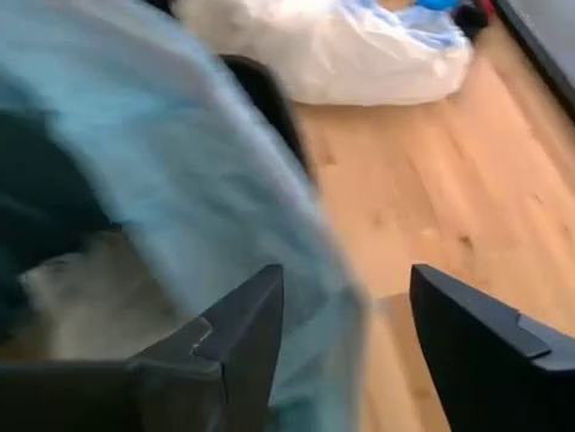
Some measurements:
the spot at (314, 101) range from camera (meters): 0.522
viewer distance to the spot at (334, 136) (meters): 0.510
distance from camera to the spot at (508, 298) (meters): 0.394
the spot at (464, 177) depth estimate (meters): 0.464
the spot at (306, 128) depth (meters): 0.520
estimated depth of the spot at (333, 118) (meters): 0.524
